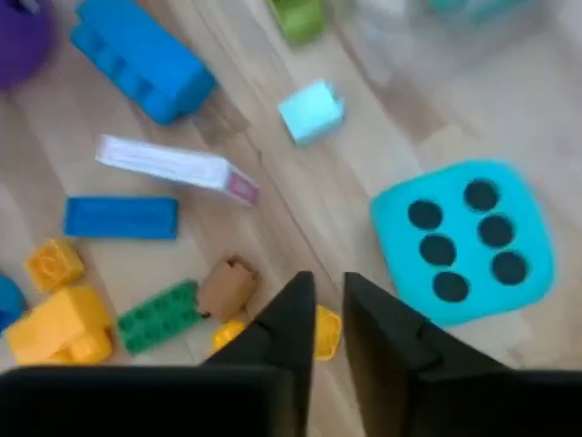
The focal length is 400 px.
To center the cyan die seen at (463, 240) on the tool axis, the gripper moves 3 in to the right and 1 in down.
